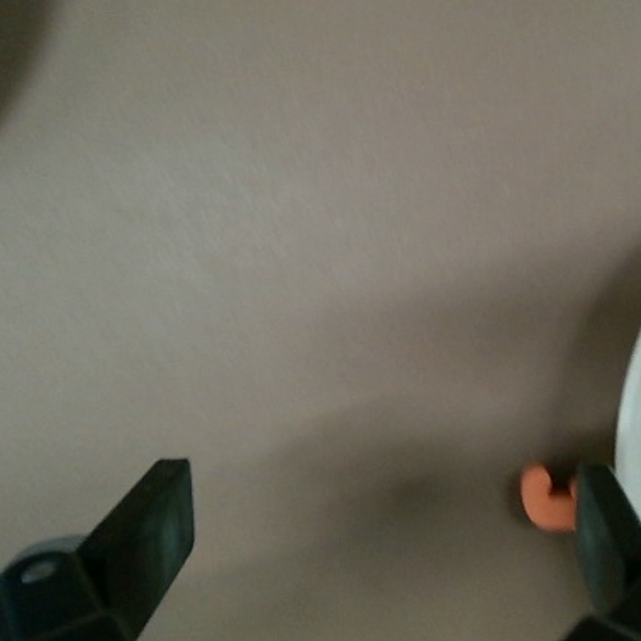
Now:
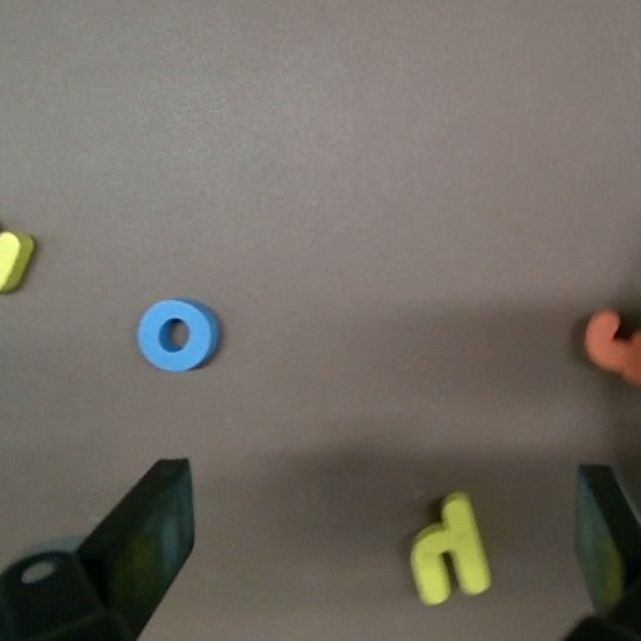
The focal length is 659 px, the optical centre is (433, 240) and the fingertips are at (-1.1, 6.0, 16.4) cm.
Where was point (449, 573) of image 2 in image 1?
out of view
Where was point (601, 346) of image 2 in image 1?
[538, 504]
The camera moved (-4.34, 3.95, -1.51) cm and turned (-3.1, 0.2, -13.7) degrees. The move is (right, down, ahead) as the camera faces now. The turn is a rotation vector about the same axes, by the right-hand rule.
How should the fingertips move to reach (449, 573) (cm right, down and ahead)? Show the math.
Same point in image 1: out of view, so can't triangulate
Depth ≈ 23.1 cm
Right of the camera = (x - centre x) × depth / focal length = (449 - 433) × 23.1 / 659 = 0.6 cm
Down from the camera = (y - centre y) × depth / focal length = (573 - 240) × 23.1 / 659 = 11.7 cm
Offset = (right, down, depth) - fingertips = (0.6, 11.7, 23.1) - (-1.1, 6.0, 16.4) = (1.7, 5.7, 6.7) cm
Between the fingers? no
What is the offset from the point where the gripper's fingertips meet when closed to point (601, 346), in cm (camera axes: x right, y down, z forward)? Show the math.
Same point in image 1: (538, 504)
Lens distortion: small
Corrected for the turn = (538, 504) rotated by (3.1, -0.2, 13.7) degrees = (474, 480)
Shift in y = 480 - 346 = 134 px
Pixels from centre = 480 - 240 = 240 px
Depth = (focal length × move down - pixels from centre × move ahead) / shift = (659 × 3.95 - 240 × (-1.51)) / 134 = (2603.05 - (-362.4)) / 134 = 2965.45 / 134 = 22.1 cm
Right of the camera = (x - centre x) × depth / focal length = (601 - 433) × 22.1 / 659 = 5.6 cm
Down from the camera = (y - centre y) × depth / focal length = (346 - 240) × 22.1 / 659 = 3.6 cm
Offset = (right, down, depth) - fingertips = (5.6, 3.6, 22.1) - (-1.1, 6.0, 16.4) = (6.7, -2.4, 5.7) cm
Between the fingers? no
